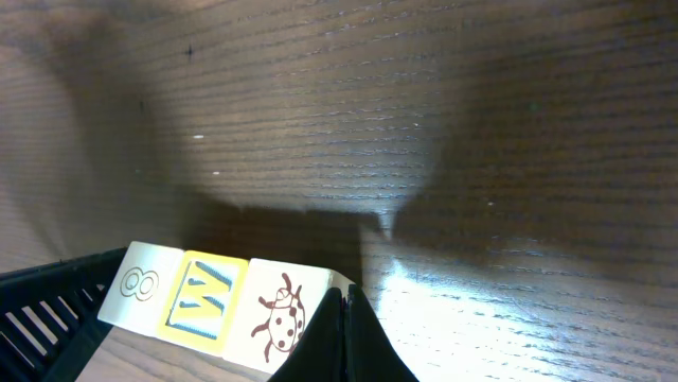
For this image, determine the depth of the spot at x=567, y=102.
(A) 3.6 inches
(B) 10.8 inches
(C) 6.2 inches
(A)
For this image, determine the depth of the spot at x=296, y=319.
(A) 1.9 inches
(B) 7.4 inches
(C) 1.0 inches
(D) 3.8 inches
(D)
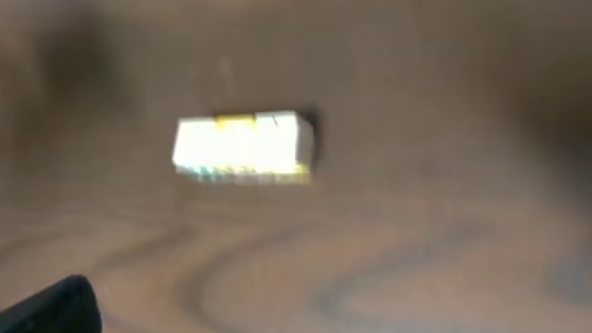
For this image, determine the depth of the spot at x=319, y=136.
(A) 26.1 inches
(B) 14.2 inches
(B)
For this image, determine the depth of the spot at x=464, y=201.
(A) 8.0 inches
(B) 12.1 inches
(B)
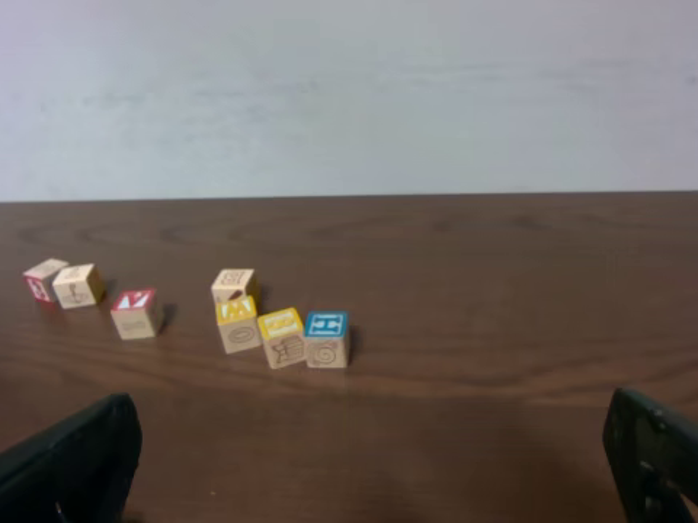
For this image, determine the depth of the spot at x=601, y=86.
(A) 39.1 inches
(B) 10.0 inches
(C) 19.7 inches
(C)
For this image, determine the depth of the spot at x=458, y=60.
(A) 35.3 inches
(B) 61.9 inches
(C) 20.2 inches
(C)
